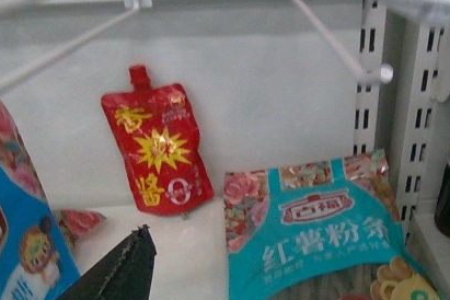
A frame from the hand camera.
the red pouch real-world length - 17.5cm
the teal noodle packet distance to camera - 36.1cm
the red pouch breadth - 9.0cm
